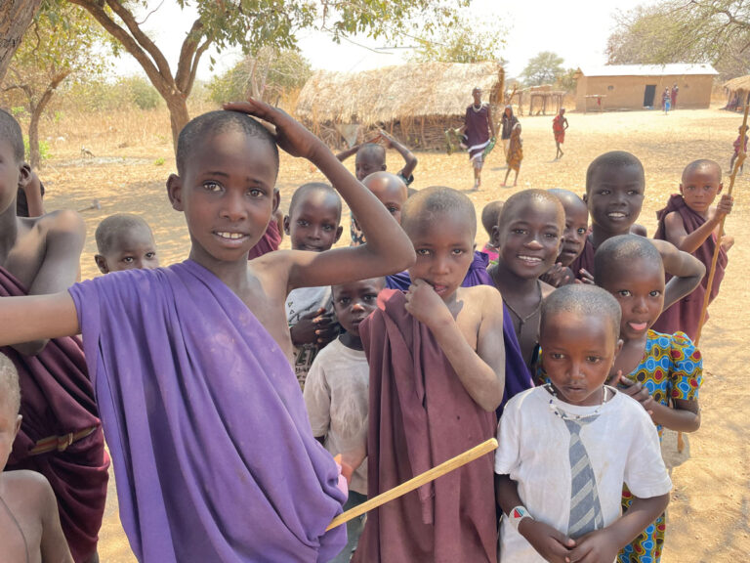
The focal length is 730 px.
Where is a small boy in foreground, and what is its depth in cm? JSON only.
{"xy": [433, 393], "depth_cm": 167.6}
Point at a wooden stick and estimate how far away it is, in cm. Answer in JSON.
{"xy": [718, 248], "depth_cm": 265.8}
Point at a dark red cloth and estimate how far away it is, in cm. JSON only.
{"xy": [704, 254], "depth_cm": 288.7}
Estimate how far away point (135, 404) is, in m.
1.339
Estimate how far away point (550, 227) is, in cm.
196.0
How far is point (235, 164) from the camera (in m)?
1.410
